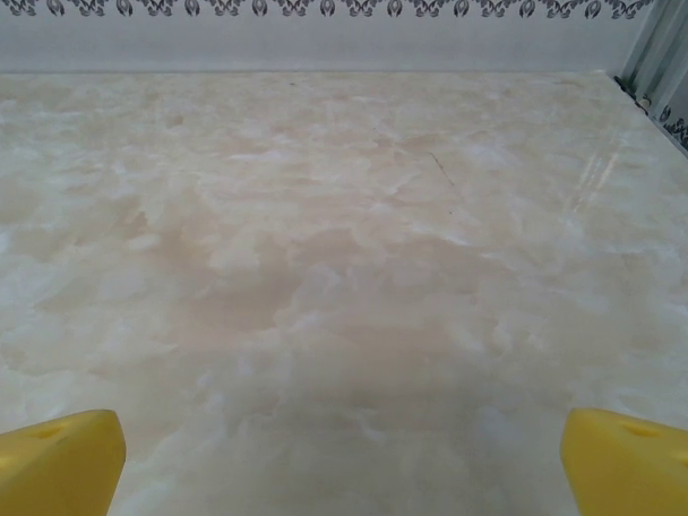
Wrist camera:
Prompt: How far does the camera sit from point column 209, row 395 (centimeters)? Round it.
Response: Maybe 19cm.

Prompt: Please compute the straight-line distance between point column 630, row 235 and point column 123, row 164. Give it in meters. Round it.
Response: ~0.32m

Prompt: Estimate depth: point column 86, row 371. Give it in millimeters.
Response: 193mm, roughly.

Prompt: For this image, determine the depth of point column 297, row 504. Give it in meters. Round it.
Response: Maybe 0.16m.

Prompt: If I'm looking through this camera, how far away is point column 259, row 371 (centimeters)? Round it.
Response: It's about 19cm away.

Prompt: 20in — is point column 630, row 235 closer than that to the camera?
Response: yes

